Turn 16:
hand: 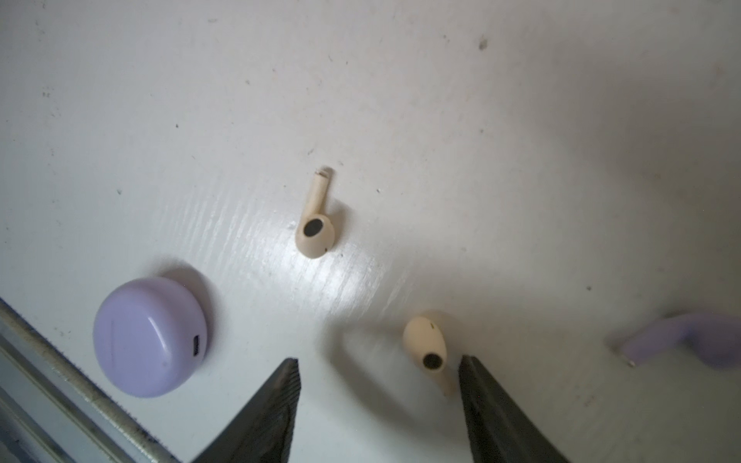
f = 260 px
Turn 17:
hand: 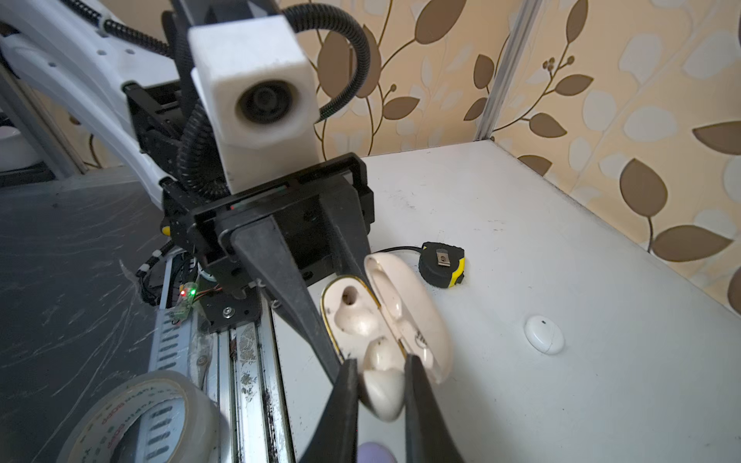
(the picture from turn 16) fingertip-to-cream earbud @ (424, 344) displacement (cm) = 1.7 to the right; 1.0 up; 0.3 forward
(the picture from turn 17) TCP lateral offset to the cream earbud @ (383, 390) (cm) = 0.2 to the right
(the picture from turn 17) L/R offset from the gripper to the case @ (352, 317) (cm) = 1.1 to the left
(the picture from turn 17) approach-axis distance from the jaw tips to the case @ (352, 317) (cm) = 2.2
